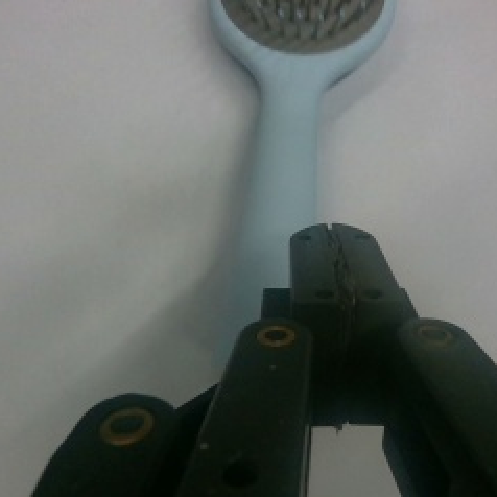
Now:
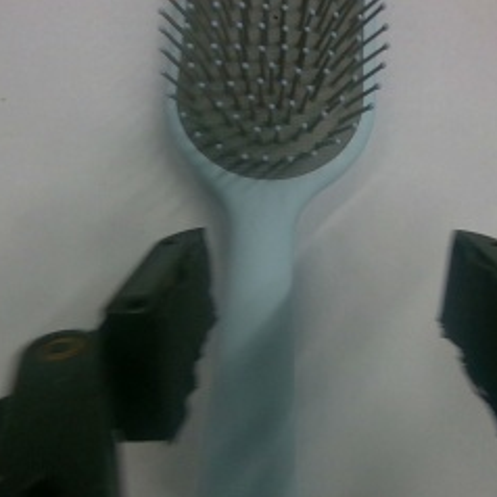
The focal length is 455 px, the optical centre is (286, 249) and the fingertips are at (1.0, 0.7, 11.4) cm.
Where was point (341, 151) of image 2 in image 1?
[364, 32]
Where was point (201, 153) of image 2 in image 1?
[239, 30]
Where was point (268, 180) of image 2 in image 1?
[298, 55]
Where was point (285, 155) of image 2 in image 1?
[314, 32]
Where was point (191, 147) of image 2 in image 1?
[230, 25]
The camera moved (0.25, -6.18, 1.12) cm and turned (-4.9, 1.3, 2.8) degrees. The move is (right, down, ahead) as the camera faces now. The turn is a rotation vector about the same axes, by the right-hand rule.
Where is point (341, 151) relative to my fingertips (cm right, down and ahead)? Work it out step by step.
Same point in image 1: (364, 32)
Lens distortion: small
With the camera's turn undone = (364, 32) rotated by (4.9, -1.3, -2.8) degrees = (345, -21)
Shift in y = -21 - 151 = -172 px
Pixels from centre = -21 - 249 = -270 px
Depth = (focal length · move down - pixels from centre · move ahead) / shift = (455 · (-6.18) - (-270) · 1.12) / (-172) = (-2811.9 - (-302.4)) / (-172) = -2509.5 / (-172) = 14.6 cm
Right of the camera = (x - centre x) · depth / focal length = (341 - 286) · 14.6 / 455 = 1.8 cm
Down from the camera = (y - centre y) · depth / focal length = (151 - 249) · 14.6 / 455 = -3.1 cm
From the fingertips = (right, down, depth) - fingertips = (1.8, -3.1, 14.6) - (1.0, 0.7, 11.4) = (0.8, -3.8, 3.2) cm
If I closed now, would that point be between the fingertips? no
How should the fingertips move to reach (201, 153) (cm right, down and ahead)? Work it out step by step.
Same point in image 1: (239, 30)
Lens distortion: small
With the camera's turn undone = (239, 30) rotated by (4.9, -1.3, -2.8) degrees = (214, -18)
Shift in y = -18 - 153 = -171 px
Pixels from centre = -18 - 249 = -267 px
Depth = (focal length · move down - pixels from centre · move ahead) / shift = (455 · (-6.18) - (-267) · 1.12) / (-171) = (-2811.9 - (-299.04)) / (-171) = -2512.86 / (-171) = 14.7 cm
Right of the camera = (x - centre x) · depth / focal length = (201 - 286) · 14.7 / 455 = -2.7 cm
Down from the camera = (y - centre y) · depth / focal length = (153 - 249) · 14.7 / 455 = -3.1 cm
From the fingertips = (right, down, depth) - fingertips = (-2.7, -3.1, 14.7) - (1.0, 0.7, 11.4) = (-3.7, -3.8, 3.3) cm
If I closed now, would that point be between the fingertips? no
